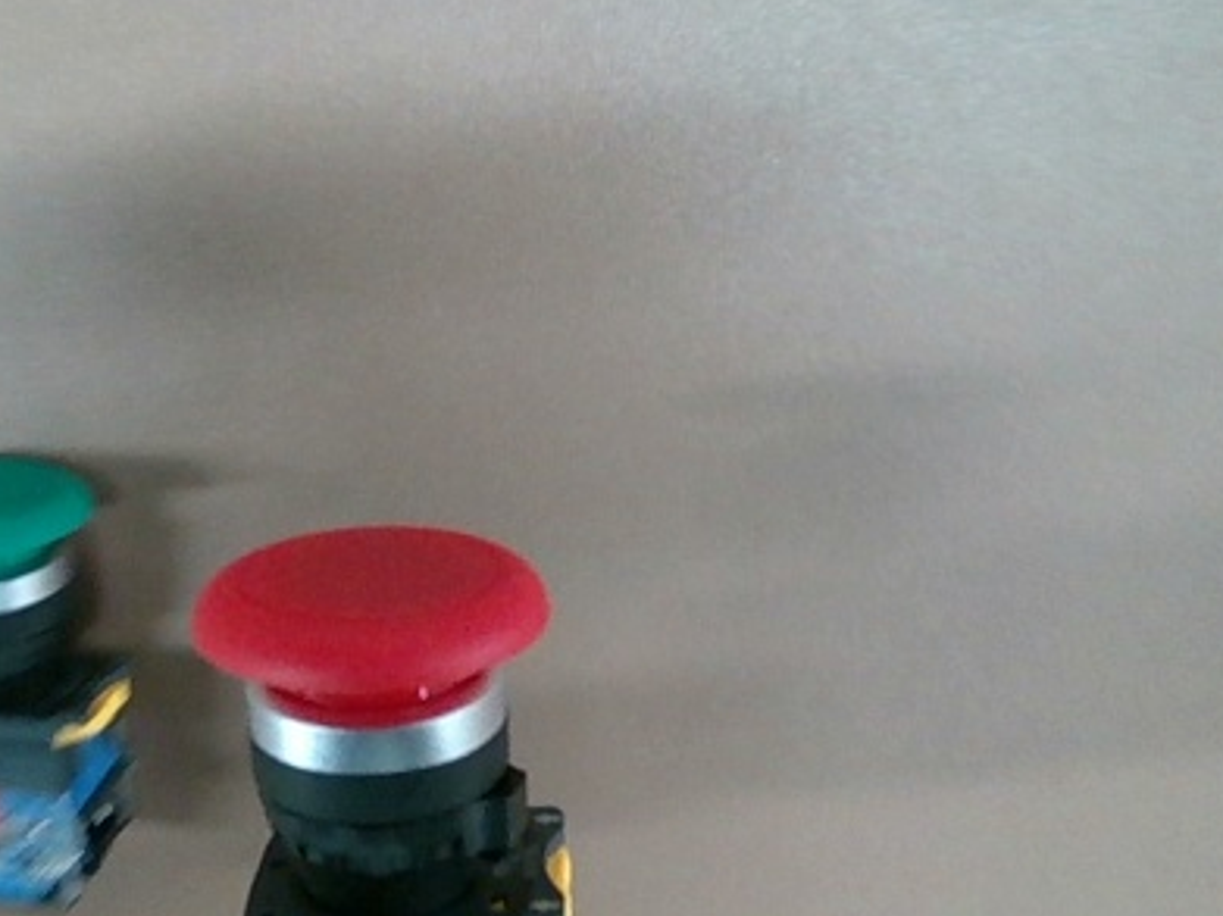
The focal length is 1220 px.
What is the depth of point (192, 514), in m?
0.23
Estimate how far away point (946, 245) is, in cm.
19.9
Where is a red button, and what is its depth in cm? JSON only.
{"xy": [364, 623], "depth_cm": 13.3}
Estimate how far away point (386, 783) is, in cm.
13.4
